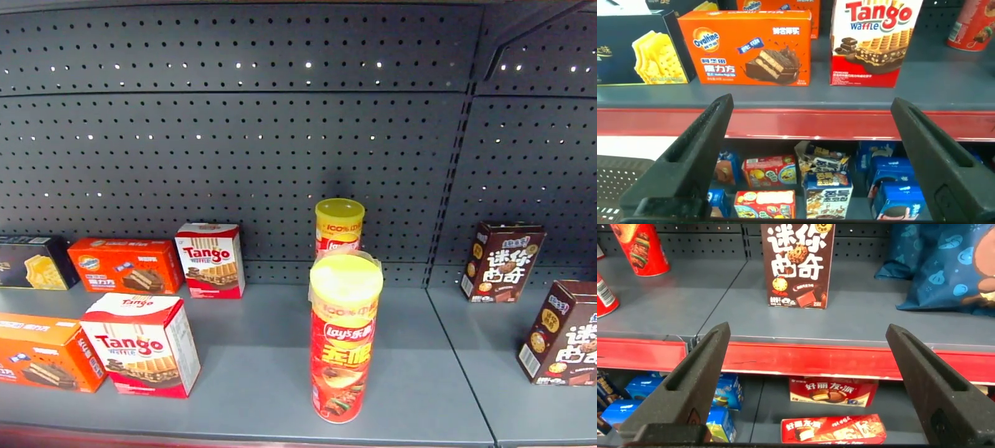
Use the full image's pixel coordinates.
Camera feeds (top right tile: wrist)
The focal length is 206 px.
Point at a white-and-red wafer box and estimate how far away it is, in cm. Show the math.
Location: (870, 40)
Edges: (830, 44), (908, 44)
Size in pixels = 908 − 830 = 78 px
Actual size ≈ 10.1 cm
Distance from the camera = focal length × actual size ÷ size in pixels = 206 × 10.1 ÷ 78 = 26.7 cm
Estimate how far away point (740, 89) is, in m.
0.31
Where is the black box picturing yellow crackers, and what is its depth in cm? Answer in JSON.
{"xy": [637, 50], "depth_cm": 30.4}
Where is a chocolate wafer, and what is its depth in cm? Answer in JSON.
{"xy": [749, 46], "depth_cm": 28.1}
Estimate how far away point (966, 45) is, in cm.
40.5
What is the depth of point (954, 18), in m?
0.47
